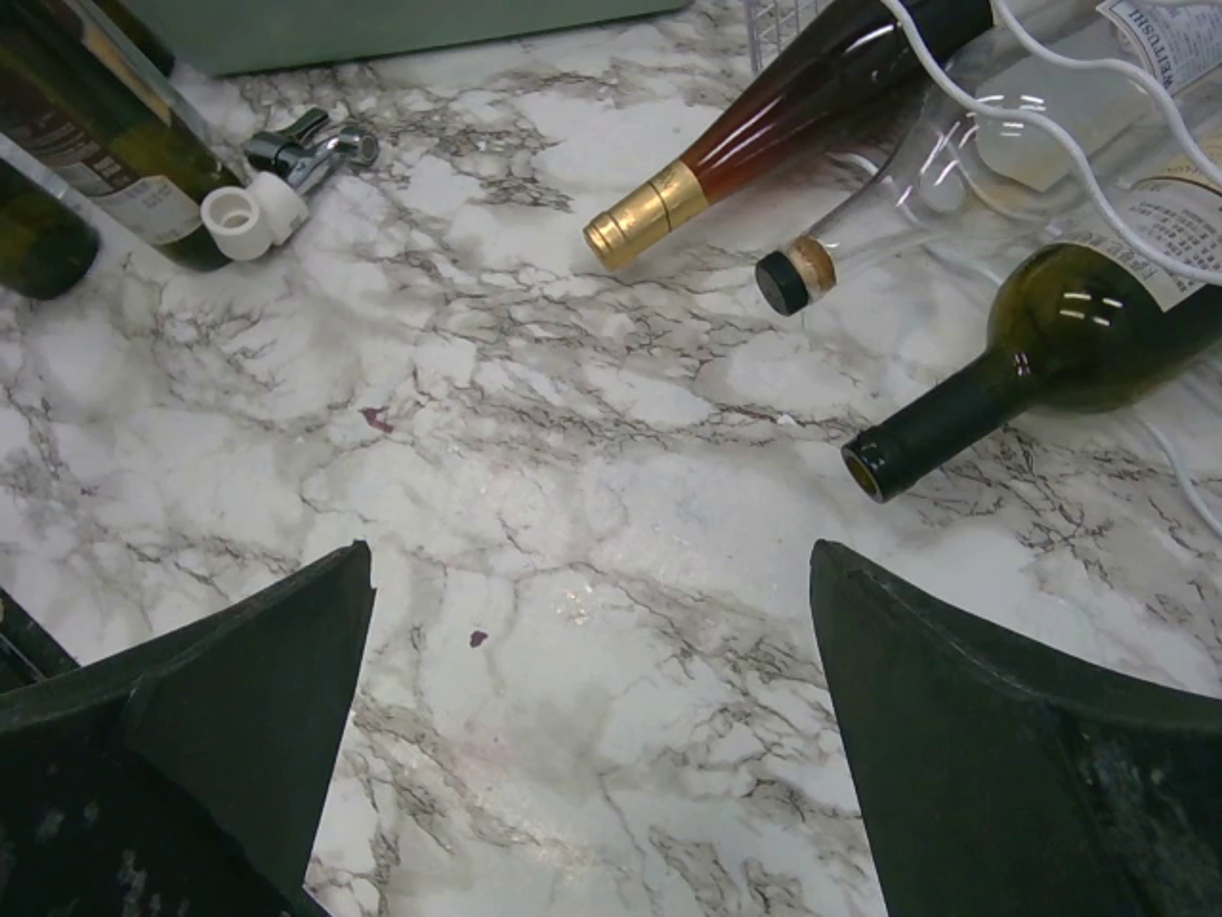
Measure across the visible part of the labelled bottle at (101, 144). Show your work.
Real size ≈ 6.2 cm
Edges: (70, 182), (140, 99)
Size in the image = √((140 − 70)² + (182 − 99)²) = 109 px
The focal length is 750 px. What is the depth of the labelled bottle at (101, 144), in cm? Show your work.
Depth = focal length × real size ÷ size in the image = 750 × 6.2 ÷ 109 = 42.7 cm
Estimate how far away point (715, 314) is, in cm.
40.5
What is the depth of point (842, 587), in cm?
12.5
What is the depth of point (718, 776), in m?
0.32
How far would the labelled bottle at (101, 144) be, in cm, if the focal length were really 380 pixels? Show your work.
Depth = focal length × real size ÷ size in the image = 380 × 6.2 ÷ 109 = 21.6 cm
